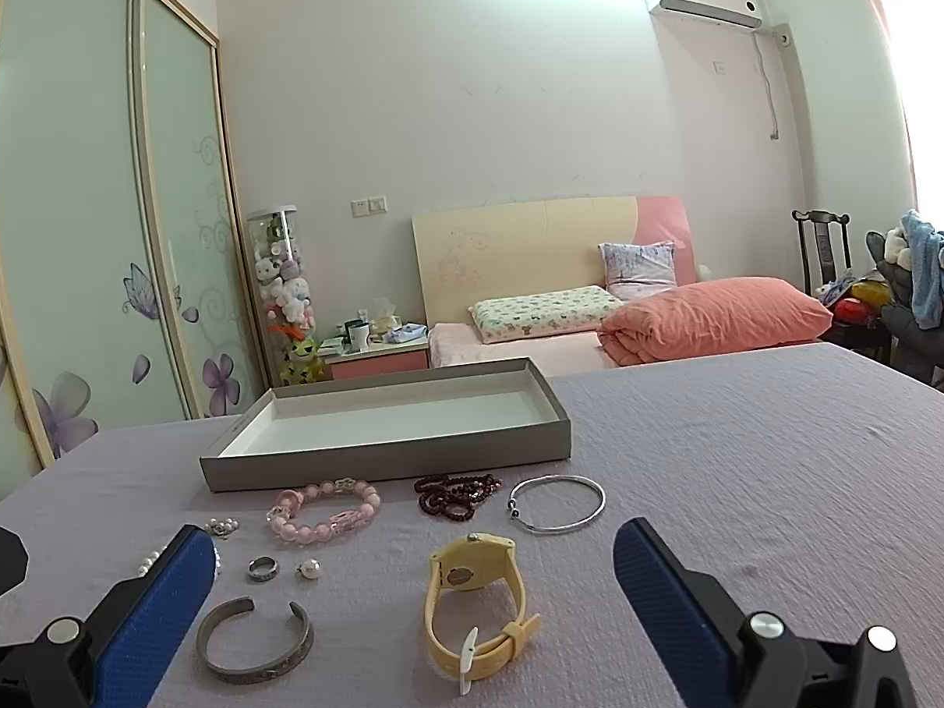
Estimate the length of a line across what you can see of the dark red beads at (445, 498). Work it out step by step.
Actual span ≈ 5.5 cm
Edge pixels: (417, 500), (488, 497)
Apparent span = √((488 - 417)² + (500 - 497)²) = 71 px
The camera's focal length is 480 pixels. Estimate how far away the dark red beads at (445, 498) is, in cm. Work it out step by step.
Distance = focal length × actual span / apparent span = 480 × 5.5 / 71 = 37.2 cm
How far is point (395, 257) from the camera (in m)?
2.376
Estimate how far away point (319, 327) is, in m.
2.465
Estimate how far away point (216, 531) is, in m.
0.346
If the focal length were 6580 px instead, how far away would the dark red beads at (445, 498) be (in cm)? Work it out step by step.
Distance = focal length × actual span / apparent span = 6580 × 5.5 / 71 = 509.7 cm
